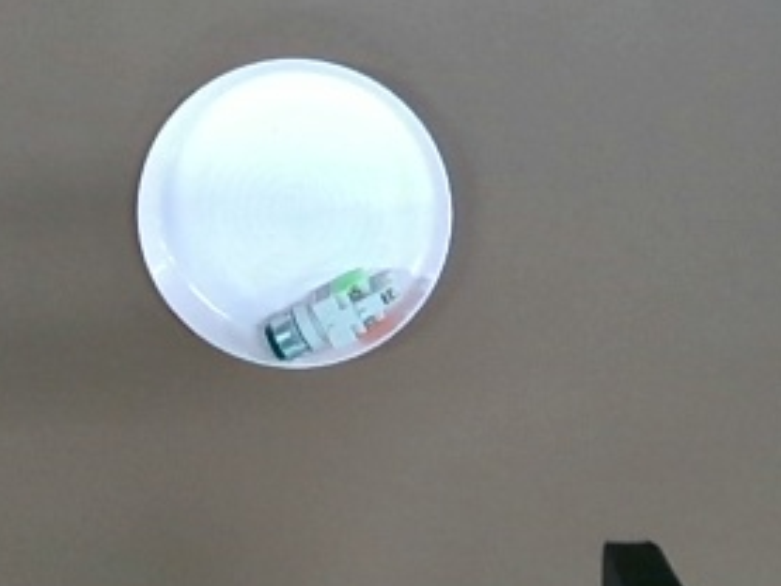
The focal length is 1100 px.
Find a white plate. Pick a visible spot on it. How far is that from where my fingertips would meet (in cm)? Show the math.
Where the fingertips would meet: at (281, 567), depth ≈ 16.4 cm
White plate: at (249, 167), depth ≈ 65.1 cm
Forward = object depth − fingertip depth = 65.1 − 16.4 = 48.7 cm
Right of the fingertips ≈ -5.1 cm
Down from the fingertips ≈ -6.2 cm
Total distance = √(forward² + right² + down²) = √(48.7² + (-5.1)² + (-6.2)²) = 49.4 cm
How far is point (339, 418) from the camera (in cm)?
67.7
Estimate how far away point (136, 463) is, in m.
0.68
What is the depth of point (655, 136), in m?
0.65
